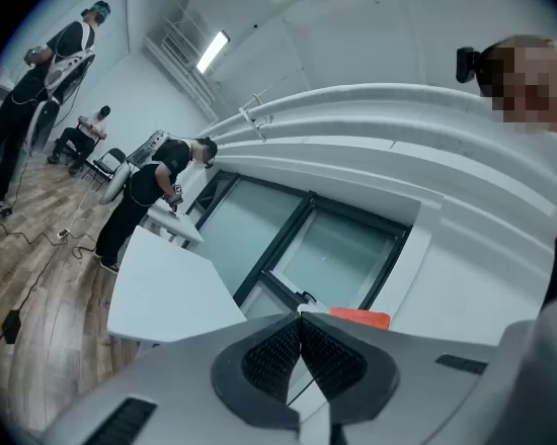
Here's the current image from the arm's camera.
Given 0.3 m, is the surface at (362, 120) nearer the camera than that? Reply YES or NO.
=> NO
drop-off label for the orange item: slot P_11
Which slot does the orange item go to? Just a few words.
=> Slot P_11
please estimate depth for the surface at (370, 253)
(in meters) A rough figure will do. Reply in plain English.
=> The camera sees the surface at (370, 253) at a depth of 0.95 m.
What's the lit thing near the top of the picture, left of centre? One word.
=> Light
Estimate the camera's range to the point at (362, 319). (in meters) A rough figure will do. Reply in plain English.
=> The point at (362, 319) sits 0.14 m from the camera.
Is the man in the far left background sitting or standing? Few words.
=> Sitting down
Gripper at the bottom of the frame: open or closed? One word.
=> Closed
